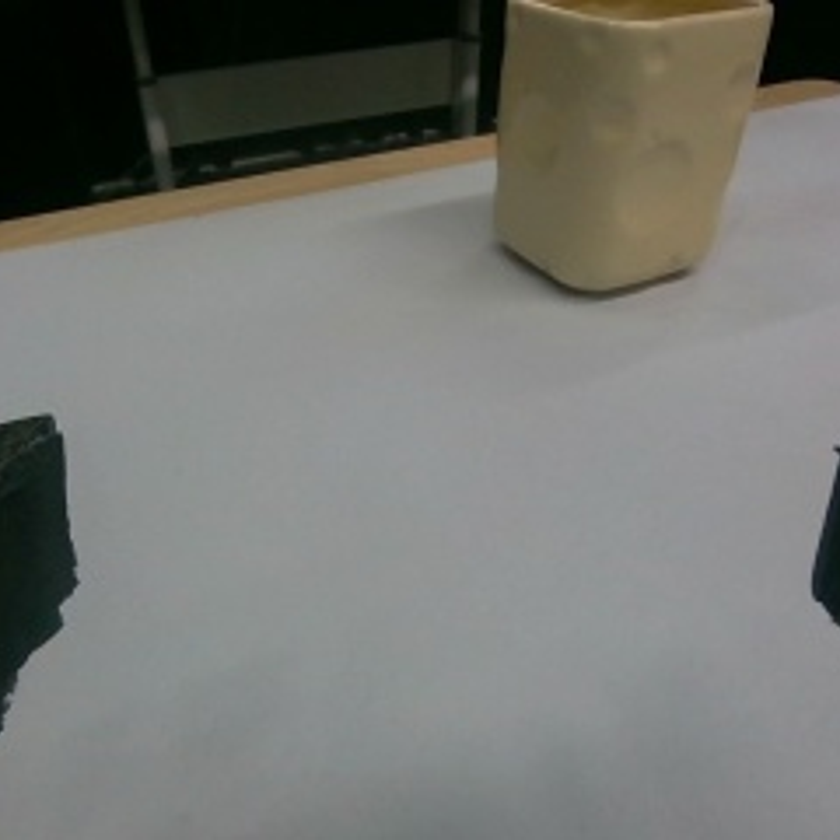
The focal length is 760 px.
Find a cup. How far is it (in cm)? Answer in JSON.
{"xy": [631, 71], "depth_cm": 27.2}
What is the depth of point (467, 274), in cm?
35.7
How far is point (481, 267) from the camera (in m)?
0.36
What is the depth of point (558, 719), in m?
0.18
